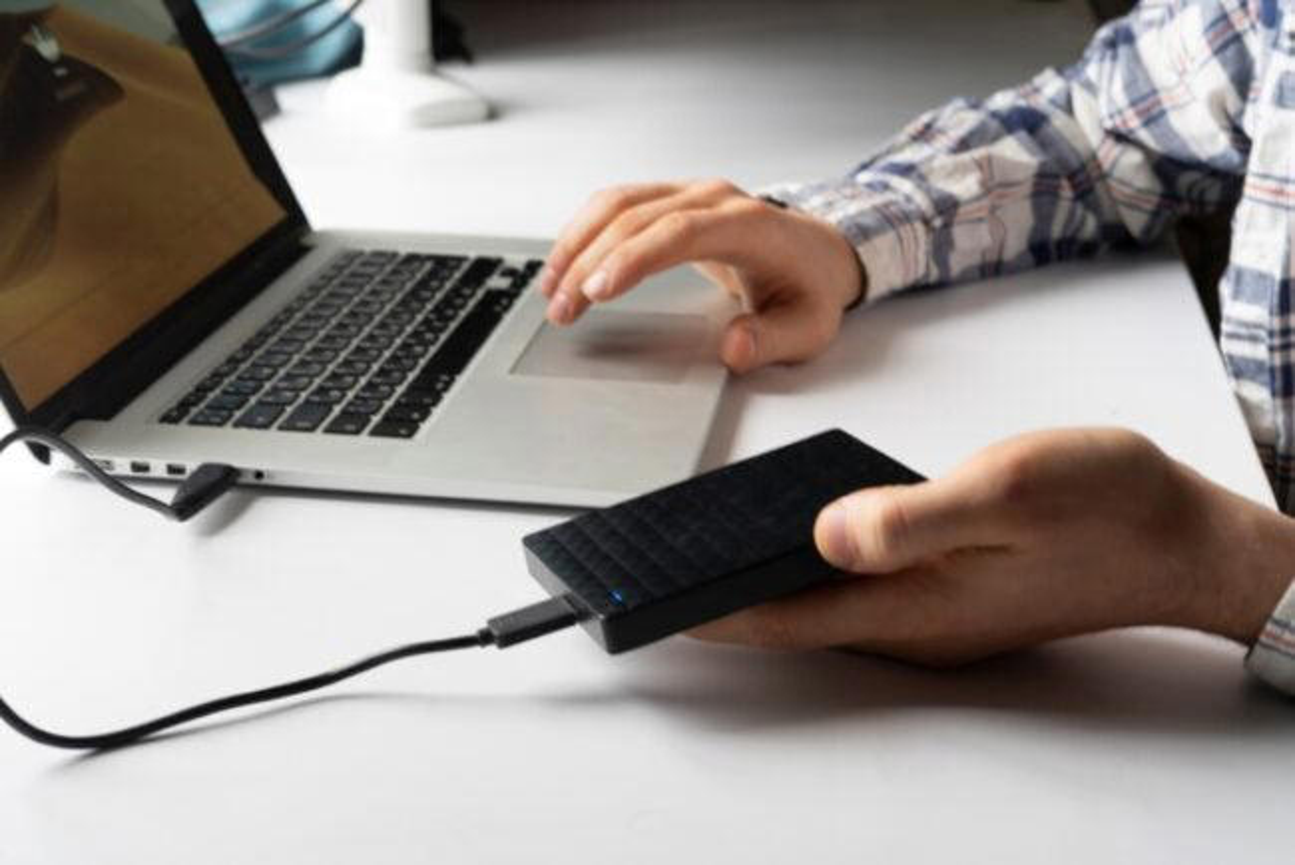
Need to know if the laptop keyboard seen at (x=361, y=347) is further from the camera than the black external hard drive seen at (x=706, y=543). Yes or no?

yes

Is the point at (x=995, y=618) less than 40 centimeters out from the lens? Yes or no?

no

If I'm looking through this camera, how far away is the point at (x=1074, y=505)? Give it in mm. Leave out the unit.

638

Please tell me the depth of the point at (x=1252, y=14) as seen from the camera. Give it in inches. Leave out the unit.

36.0

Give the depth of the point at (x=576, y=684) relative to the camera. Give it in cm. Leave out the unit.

64.2

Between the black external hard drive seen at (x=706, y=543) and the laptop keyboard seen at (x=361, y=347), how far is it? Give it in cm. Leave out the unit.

22.7

